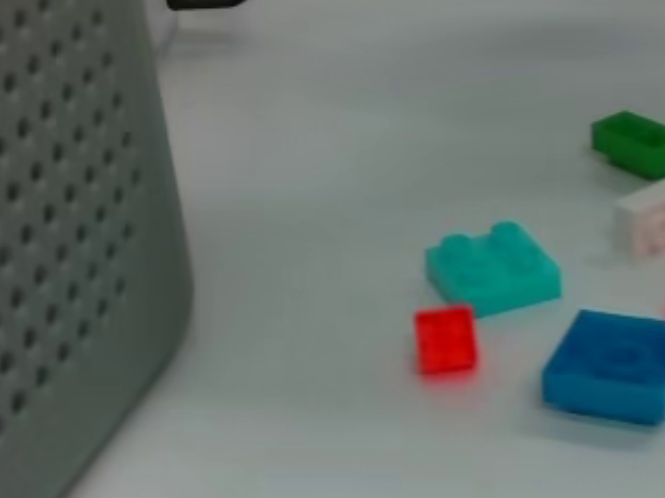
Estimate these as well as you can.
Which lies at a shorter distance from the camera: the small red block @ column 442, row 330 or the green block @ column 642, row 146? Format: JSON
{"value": "small red block"}
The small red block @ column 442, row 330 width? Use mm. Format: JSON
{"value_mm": 15}
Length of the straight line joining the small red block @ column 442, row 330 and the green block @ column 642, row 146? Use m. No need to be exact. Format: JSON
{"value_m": 0.12}
